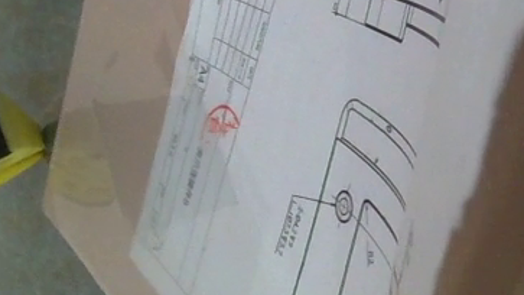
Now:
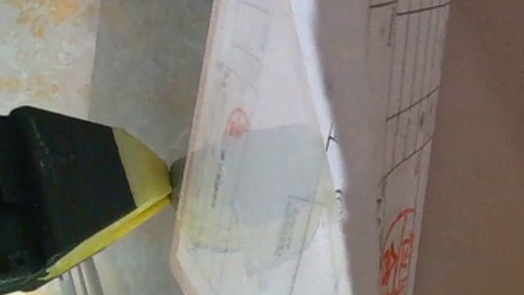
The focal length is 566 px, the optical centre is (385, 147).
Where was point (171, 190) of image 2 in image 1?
[43, 146]
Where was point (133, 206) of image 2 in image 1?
[8, 151]
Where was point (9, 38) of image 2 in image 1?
out of view
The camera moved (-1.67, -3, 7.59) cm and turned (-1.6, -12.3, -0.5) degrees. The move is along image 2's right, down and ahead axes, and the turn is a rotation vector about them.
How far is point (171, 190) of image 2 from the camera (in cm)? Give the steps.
Same point in image 1: (43, 146)
Lens distortion: small
Corrected for the turn = (43, 146) rotated by (1.6, 12.3, 0.5) degrees = (192, 129)
Parallax in y = 129 - 190 = -61 px
Pixels from centre = 129 - 147 = -18 px
Depth = (focal length * move down - pixels from centre * move ahead) / parallax = (566 * (-3) - (-18) * 7.59) / (-61) = (-1698 - (-136.62)) / (-61) = -1561.38 / (-61) = 25.6 cm
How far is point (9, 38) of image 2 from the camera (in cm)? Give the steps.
Same point in image 1: out of view, so can't triangulate
Depth: about 43.8 cm
